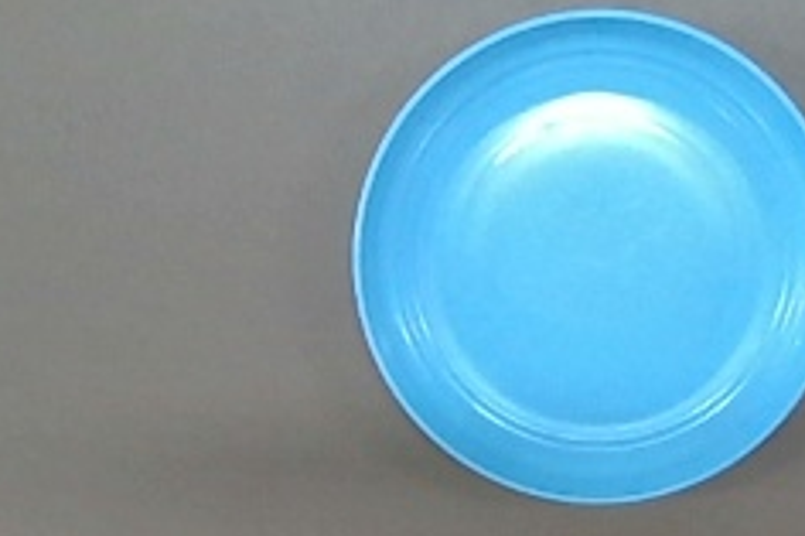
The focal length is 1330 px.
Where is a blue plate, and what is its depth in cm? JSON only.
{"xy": [602, 257], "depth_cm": 54.7}
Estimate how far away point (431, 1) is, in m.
0.53
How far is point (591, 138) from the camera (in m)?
0.54
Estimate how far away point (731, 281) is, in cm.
54.7
